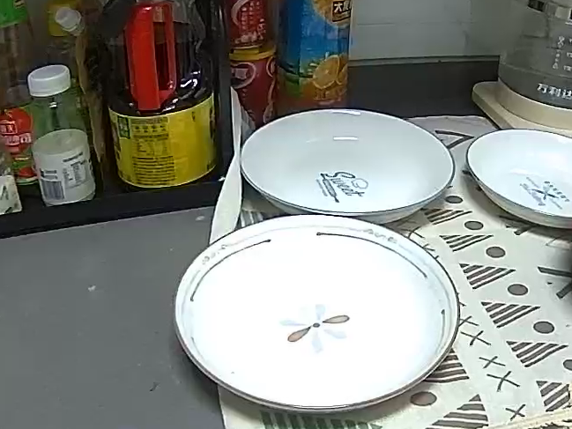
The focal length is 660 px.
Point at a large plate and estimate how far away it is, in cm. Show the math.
Location: (317, 310)
Edge pixels: (174, 314), (458, 314)
Size in pixels = 458 − 174 = 284 px
Physical size ≈ 19.7 cm
Depth = focal length × physical size ÷ size in pixels = 660 × 19.7 ÷ 284 = 45.8 cm
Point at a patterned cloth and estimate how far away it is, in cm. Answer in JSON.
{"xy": [549, 345], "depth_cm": 47.7}
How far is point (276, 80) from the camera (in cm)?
69.6
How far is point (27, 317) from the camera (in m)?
0.470
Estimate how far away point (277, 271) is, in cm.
50.5
